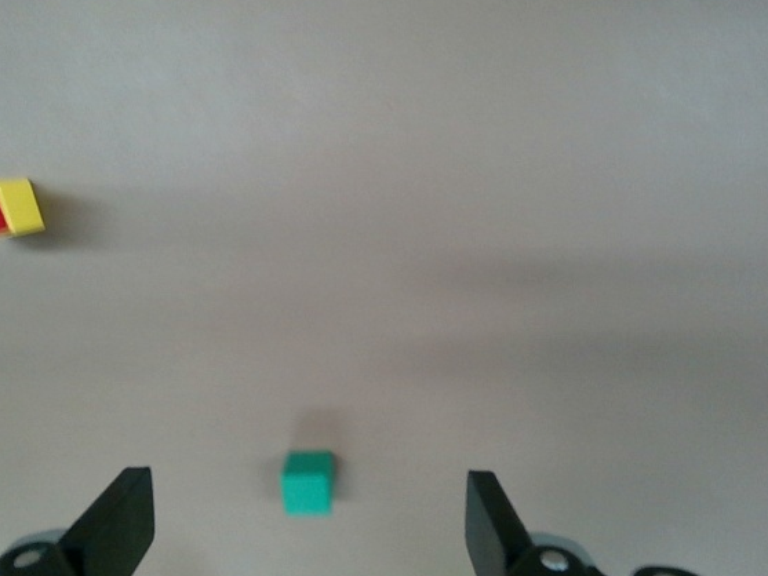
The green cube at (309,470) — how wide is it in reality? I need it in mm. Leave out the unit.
53

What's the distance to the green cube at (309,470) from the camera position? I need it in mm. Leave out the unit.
567

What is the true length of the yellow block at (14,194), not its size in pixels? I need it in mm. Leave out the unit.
54

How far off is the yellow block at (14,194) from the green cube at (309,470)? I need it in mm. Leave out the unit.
404

